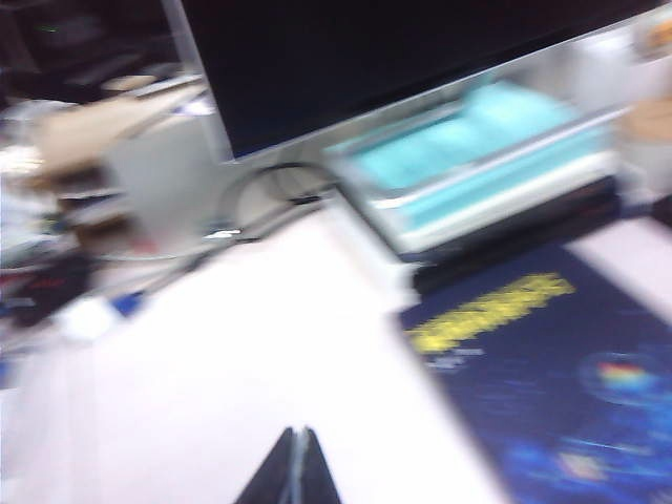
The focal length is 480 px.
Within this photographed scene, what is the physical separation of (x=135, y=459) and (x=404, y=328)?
0.857 feet

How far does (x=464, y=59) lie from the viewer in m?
0.473

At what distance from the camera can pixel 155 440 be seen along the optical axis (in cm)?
42.2

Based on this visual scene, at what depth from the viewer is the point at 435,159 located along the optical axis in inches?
20.46

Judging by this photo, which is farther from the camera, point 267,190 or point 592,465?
point 267,190

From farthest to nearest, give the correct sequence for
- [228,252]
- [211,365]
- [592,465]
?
[228,252]
[211,365]
[592,465]

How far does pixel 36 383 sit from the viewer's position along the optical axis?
494 mm

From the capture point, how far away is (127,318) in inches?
21.59

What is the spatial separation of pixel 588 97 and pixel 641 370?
1.475 ft

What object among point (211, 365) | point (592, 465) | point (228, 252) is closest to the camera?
point (592, 465)

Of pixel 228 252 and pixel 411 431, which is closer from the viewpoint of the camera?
pixel 411 431

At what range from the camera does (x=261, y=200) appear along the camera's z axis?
63.7 cm

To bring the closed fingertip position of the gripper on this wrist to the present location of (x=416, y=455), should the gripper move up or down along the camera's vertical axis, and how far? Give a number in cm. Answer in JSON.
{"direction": "down", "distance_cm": 12.0}

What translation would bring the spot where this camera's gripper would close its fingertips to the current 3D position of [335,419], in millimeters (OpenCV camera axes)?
(1, 105, 314)

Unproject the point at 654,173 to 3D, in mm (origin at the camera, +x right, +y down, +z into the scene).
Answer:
(363, -93, 561)

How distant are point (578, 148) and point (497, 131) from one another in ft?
0.285

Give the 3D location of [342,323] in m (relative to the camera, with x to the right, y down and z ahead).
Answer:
(-0.002, 0.073, 0.492)

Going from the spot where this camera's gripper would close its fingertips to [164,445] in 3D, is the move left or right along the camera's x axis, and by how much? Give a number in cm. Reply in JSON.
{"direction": "left", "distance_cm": 14.8}

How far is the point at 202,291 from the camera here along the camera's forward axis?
56.6cm

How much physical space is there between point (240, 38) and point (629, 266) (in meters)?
0.427

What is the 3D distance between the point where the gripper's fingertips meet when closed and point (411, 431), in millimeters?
321

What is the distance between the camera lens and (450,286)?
47.9 cm

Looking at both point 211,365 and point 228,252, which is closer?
point 211,365

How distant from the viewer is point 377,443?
1.270 feet

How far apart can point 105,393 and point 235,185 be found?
0.922 ft

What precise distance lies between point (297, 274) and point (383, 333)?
14.1 cm

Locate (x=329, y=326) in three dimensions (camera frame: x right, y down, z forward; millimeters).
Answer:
(-16, 75, 492)
